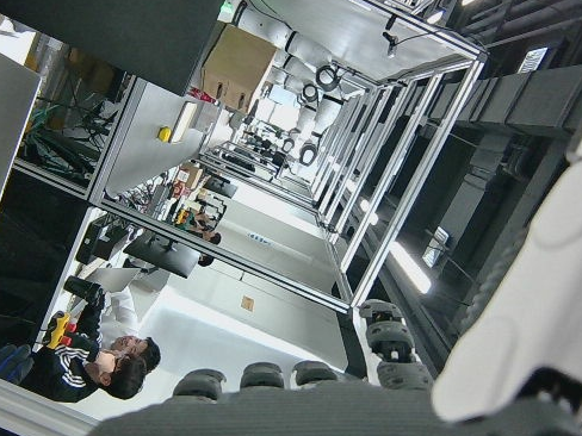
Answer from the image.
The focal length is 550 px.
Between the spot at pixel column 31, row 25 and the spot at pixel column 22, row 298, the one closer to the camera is the spot at pixel column 31, row 25.
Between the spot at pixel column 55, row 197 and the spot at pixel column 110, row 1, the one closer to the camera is the spot at pixel column 110, row 1.
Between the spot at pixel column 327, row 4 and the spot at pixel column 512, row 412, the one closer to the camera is the spot at pixel column 512, row 412.
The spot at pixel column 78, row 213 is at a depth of 7.3 feet.
